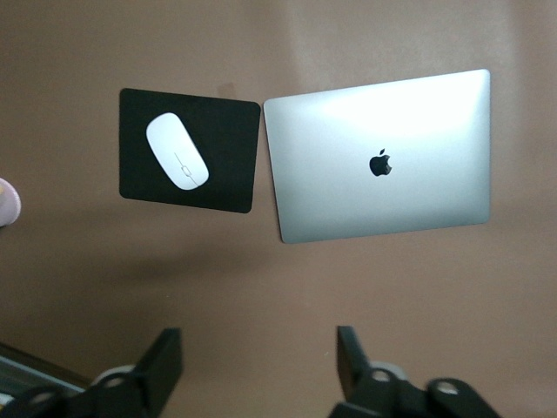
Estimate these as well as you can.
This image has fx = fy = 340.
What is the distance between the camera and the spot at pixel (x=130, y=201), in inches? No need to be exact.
20 in.
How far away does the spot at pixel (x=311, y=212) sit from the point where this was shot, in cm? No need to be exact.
50 cm.
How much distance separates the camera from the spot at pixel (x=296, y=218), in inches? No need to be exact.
20 in.
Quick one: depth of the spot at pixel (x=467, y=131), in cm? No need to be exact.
46 cm.
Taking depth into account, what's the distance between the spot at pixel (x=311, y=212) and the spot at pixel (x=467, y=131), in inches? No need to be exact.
10 in.
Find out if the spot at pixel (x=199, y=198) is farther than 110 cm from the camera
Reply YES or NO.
NO.
